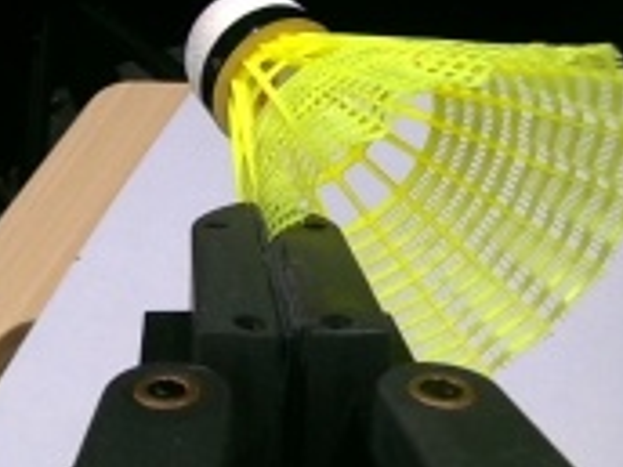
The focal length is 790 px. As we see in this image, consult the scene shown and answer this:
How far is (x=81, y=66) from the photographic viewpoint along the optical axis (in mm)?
1488

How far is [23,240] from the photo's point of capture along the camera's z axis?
1.636 feet

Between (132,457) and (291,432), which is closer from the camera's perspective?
(132,457)

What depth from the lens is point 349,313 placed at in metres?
0.087

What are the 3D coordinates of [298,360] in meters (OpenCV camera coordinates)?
(-0.002, 0.013, 0.082)

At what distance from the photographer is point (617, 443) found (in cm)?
32.1

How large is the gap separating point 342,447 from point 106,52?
151.1 cm

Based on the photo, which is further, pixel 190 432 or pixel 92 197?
pixel 92 197

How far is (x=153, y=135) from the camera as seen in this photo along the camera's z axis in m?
0.551

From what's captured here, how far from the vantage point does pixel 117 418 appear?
6.9 cm

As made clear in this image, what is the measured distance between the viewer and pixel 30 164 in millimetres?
1442

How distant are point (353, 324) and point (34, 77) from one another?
146.6cm

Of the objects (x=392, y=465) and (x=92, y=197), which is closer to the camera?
(x=392, y=465)

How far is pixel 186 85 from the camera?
584 millimetres

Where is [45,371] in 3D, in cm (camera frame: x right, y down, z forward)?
(-13.7, 7.1, 38.8)

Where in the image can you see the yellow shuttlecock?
[443,193]

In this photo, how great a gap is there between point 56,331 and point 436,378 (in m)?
0.361
